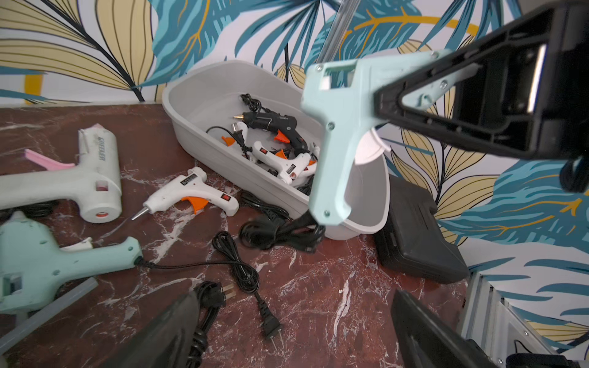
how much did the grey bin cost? can't tell from a photo
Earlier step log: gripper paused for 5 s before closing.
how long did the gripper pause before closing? 5 s
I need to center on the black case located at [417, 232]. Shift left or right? Right, as far as I can tell.
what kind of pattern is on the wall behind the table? large leaf print
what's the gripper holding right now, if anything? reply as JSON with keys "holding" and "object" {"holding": true, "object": "mint green glue gun"}
